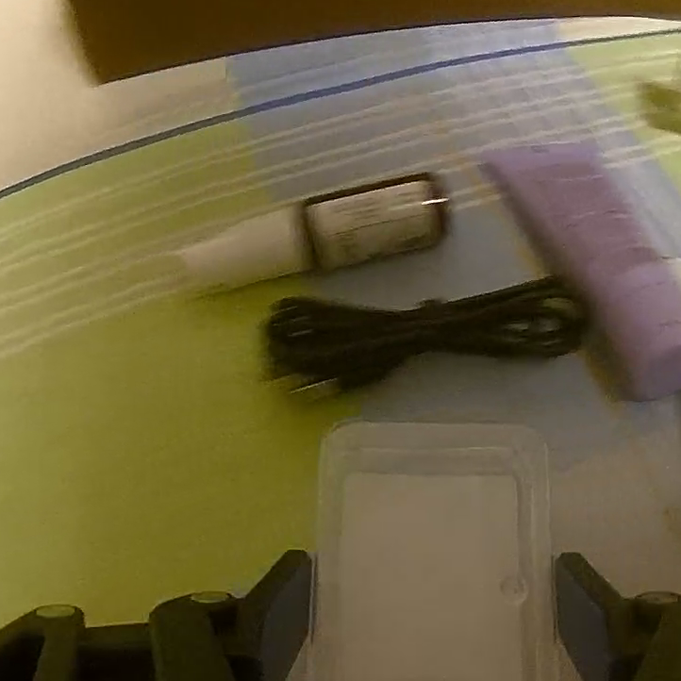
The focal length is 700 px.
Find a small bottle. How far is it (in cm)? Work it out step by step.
Location: (391, 216)
Edge pixels: (182, 265), (447, 204)
Size in the image = √((447 - 182)² + (265 - 204)²) = 272 px
Physical size ≈ 8.5 cm
Distance = focal length × physical size / size in the image = 700 × 8.5 / 272 = 21.9 cm
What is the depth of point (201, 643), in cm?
8.5
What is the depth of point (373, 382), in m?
0.204
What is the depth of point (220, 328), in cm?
21.3
